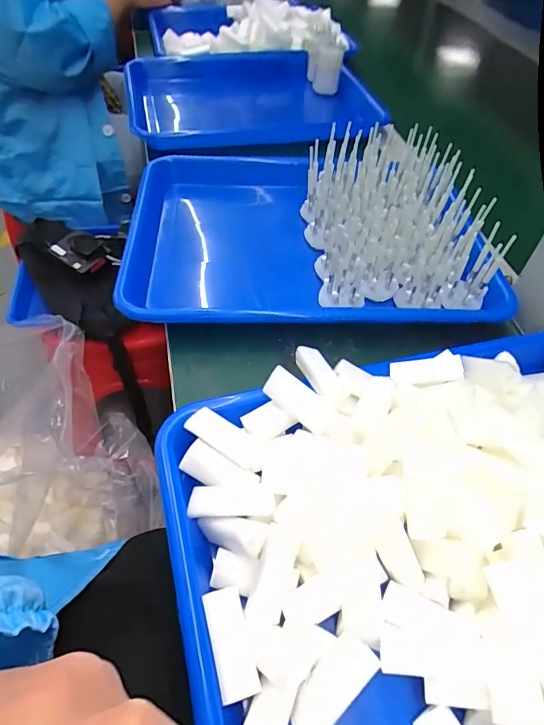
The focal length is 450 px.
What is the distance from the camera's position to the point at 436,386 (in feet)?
0.938

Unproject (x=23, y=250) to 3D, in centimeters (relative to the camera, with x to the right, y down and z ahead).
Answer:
(-41.9, -18.9, 75.9)

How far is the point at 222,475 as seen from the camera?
0.856 ft

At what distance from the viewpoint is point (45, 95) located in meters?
0.774

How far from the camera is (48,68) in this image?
2.387 feet

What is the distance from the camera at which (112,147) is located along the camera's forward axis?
0.909 m

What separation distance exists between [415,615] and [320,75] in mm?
711

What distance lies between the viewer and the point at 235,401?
0.962ft

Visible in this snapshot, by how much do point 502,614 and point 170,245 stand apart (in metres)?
0.391

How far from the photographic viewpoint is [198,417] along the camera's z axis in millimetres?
276

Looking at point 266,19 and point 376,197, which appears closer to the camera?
point 376,197

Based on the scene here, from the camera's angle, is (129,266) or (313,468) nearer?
(313,468)

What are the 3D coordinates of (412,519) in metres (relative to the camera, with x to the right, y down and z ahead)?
(0.075, 0.084, 0.242)

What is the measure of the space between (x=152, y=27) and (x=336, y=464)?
0.927 m

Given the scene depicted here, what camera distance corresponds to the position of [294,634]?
0.222 m

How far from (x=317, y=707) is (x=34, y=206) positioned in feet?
3.200

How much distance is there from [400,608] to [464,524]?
2.12 inches

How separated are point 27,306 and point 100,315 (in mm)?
123

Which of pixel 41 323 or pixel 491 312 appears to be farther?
pixel 41 323

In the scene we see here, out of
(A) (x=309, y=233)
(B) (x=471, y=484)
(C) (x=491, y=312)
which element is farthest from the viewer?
(A) (x=309, y=233)

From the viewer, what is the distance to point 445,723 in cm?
21.0

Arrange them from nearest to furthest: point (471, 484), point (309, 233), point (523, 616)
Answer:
1. point (523, 616)
2. point (471, 484)
3. point (309, 233)

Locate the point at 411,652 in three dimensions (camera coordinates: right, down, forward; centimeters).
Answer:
(6.7, 13.8, 21.4)
